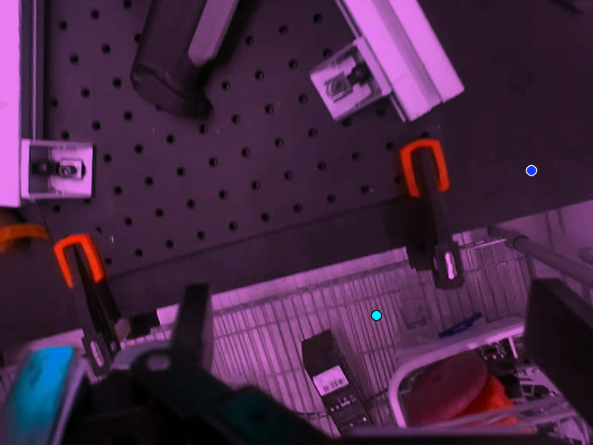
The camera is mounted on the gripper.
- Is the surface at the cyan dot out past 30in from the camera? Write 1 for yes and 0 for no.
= 1
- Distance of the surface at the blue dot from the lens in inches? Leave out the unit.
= 17.2
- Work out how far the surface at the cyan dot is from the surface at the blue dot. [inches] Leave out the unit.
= 29.6
